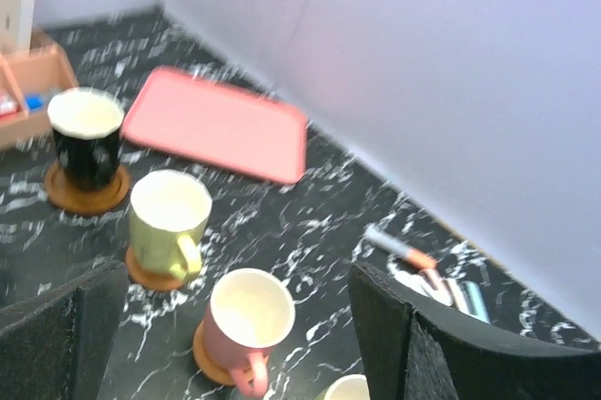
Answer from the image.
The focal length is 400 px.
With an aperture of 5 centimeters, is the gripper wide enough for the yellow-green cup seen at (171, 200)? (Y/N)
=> N
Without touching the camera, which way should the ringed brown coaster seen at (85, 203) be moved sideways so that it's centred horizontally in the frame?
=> Right
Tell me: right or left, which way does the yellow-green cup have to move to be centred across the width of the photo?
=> Right
